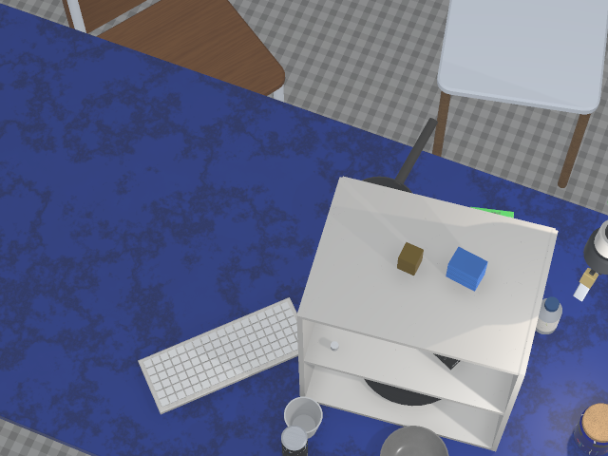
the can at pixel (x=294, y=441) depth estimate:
2.82m.
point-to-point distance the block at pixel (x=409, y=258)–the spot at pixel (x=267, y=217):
0.68m.
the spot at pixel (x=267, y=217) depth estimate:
3.19m.
